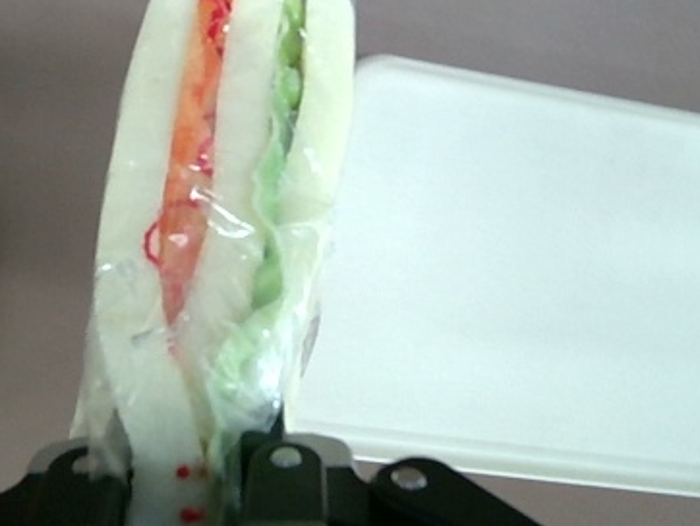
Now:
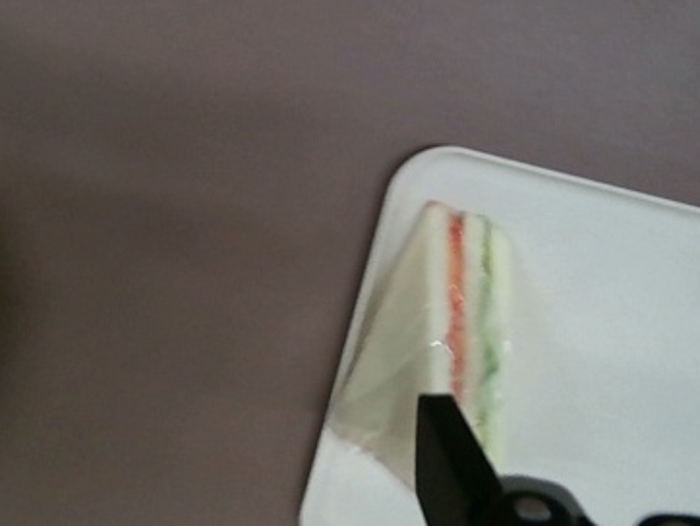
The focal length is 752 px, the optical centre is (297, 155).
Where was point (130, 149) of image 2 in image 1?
[78, 81]
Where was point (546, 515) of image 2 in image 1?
on the gripper
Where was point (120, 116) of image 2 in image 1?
[66, 50]
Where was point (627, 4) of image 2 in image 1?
out of view
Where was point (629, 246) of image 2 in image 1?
[546, 136]
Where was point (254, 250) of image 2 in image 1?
hidden
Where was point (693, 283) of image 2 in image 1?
[601, 165]
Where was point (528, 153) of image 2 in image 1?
[454, 59]
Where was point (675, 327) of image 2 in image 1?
[588, 205]
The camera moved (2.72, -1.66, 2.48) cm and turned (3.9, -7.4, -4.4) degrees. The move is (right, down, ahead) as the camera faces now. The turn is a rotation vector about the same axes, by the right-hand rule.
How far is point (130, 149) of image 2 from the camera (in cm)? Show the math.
Same point in image 1: (78, 81)
Lens distortion: small
With the camera's turn undone = (78, 81) rotated by (-3.9, 7.4, 4.4) degrees = (185, 121)
Shift in x = 185 - 130 = 55 px
Pixels from centre = 185 - 297 = -112 px
Depth = (focal length · move right - pixels from centre · move ahead) / shift = (752 · 2.72 - (-112) · 2.48) / 55 = (2045.44 - (-277.76)) / 55 = 2323.2 / 55 = 42.2 cm
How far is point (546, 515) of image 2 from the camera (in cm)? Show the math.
Same point in image 1: it moves with the camera, so can't triangulate
Estimated depth ≈ 10.1 cm
